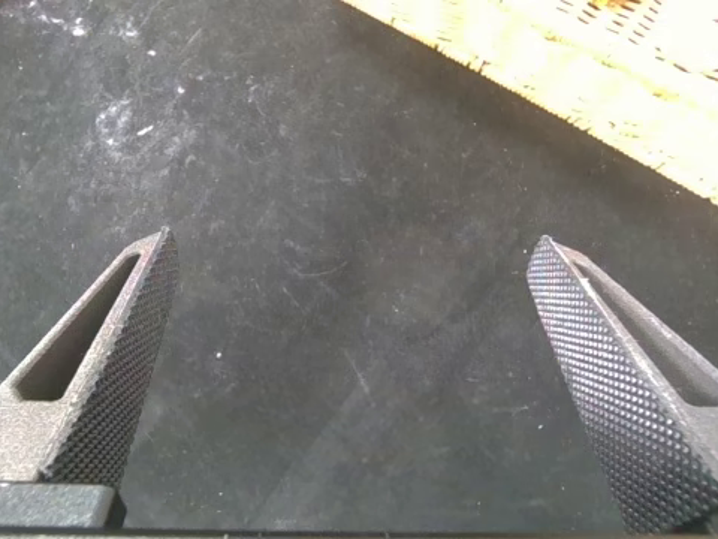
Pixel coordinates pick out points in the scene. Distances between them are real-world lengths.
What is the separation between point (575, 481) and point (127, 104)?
0.350m

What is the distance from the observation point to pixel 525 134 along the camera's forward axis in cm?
28.4

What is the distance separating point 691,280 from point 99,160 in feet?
1.171

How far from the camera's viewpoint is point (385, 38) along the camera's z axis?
12.00 inches

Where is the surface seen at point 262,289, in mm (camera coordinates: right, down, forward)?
(-58, 12, 286)

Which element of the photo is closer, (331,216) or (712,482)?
(712,482)

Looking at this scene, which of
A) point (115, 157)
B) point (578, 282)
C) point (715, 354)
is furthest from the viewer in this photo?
point (115, 157)

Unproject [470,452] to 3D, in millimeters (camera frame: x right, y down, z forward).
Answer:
(57, 95, 257)

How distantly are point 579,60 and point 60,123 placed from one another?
32.3 centimetres

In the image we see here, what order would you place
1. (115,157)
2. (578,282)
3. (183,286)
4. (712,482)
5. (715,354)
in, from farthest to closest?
(115,157), (183,286), (715,354), (578,282), (712,482)

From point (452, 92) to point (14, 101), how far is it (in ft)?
1.010

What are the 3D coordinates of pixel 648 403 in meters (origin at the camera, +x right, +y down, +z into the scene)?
(0.049, 0.023, 0.087)

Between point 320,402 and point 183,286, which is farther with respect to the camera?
point 183,286

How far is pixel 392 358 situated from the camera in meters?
0.270

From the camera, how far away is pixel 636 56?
0.705 ft

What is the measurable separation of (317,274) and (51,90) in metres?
0.240

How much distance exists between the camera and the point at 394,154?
291 millimetres

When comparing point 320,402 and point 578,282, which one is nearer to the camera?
point 578,282

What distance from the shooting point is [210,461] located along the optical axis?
0.888ft

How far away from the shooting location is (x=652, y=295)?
261 millimetres

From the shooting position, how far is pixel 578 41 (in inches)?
8.72

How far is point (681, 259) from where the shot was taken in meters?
0.263

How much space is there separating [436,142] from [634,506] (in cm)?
23.1
